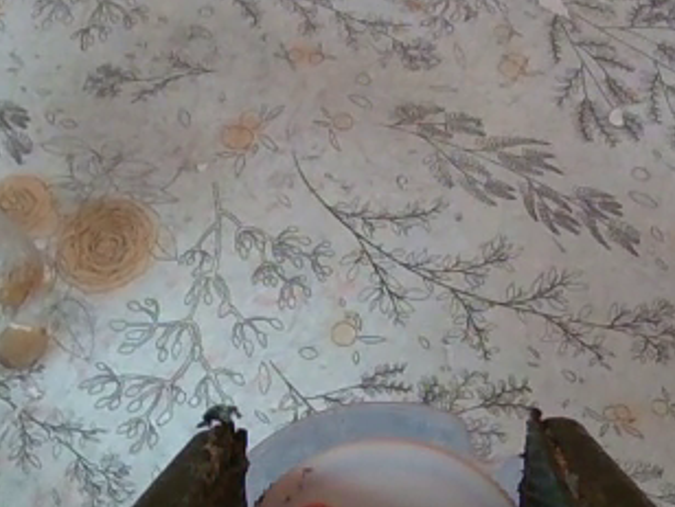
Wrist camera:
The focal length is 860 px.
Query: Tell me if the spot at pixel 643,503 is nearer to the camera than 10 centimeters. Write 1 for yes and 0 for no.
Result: 1
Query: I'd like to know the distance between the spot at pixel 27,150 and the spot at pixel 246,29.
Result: Approximately 10.4 centimeters.
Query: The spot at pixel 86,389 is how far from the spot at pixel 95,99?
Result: Approximately 12.3 centimeters.
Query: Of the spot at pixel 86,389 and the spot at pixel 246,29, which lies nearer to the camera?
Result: The spot at pixel 86,389.
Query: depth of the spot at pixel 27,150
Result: Approximately 34.2 centimeters.
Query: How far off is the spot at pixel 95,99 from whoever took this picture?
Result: Approximately 35.2 centimeters.
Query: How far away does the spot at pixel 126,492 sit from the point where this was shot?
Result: Approximately 28.1 centimeters.
